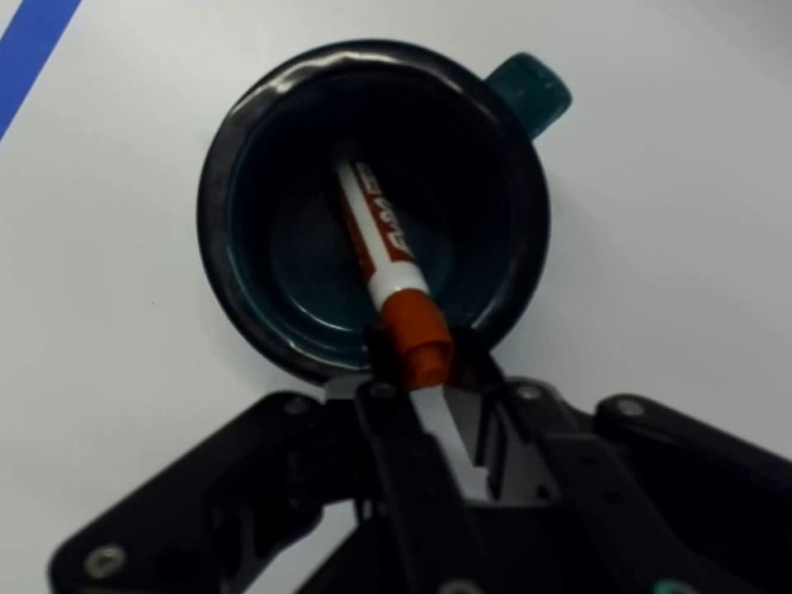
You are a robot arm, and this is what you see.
> Can you estimate how wide the marker actually is (cm)?
Around 1.7 centimetres.
> how far away is the marker from the camera in this shot
Give it in cm.
Around 18.8 centimetres.
